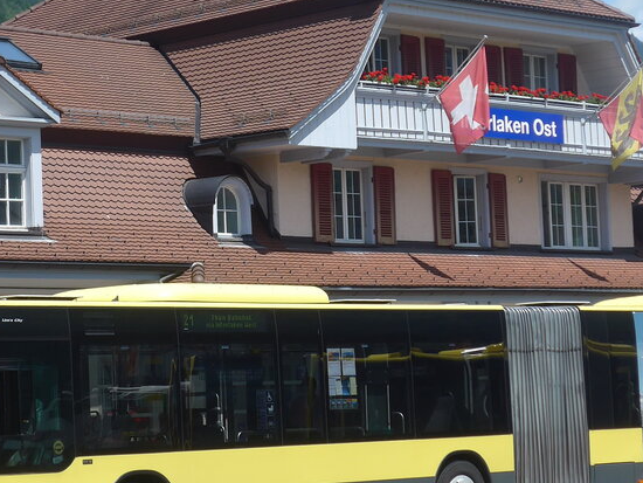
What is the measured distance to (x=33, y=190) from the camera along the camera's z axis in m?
29.8

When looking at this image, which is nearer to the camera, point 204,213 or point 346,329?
point 346,329

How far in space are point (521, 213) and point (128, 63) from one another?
28.6 feet

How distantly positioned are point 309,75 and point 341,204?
2.60 m

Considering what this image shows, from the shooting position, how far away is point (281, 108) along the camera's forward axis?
33.5 m

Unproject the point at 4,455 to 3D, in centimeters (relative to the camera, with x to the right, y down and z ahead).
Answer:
(-303, 204, 1774)

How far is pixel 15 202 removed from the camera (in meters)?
29.7

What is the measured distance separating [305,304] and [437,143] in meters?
14.6

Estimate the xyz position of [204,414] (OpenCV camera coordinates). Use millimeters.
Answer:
(-1237, 1821, 19624)

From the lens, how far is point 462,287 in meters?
34.8

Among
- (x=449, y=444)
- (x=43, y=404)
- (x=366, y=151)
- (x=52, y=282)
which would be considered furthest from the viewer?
(x=366, y=151)

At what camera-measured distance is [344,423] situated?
21000 millimetres

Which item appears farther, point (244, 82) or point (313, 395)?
point (244, 82)

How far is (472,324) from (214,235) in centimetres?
1070

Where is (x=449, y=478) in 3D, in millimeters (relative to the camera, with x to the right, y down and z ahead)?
(1515, 2810, 22135)

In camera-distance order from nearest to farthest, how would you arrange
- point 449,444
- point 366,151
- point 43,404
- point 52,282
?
point 43,404, point 449,444, point 52,282, point 366,151

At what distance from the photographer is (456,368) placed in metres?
22.4

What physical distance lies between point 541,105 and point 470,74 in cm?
315

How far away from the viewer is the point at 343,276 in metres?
32.9

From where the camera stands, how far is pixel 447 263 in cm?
3562

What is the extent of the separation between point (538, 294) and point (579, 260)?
7.83 feet

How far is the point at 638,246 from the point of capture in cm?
4126

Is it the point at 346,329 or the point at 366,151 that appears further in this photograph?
the point at 366,151
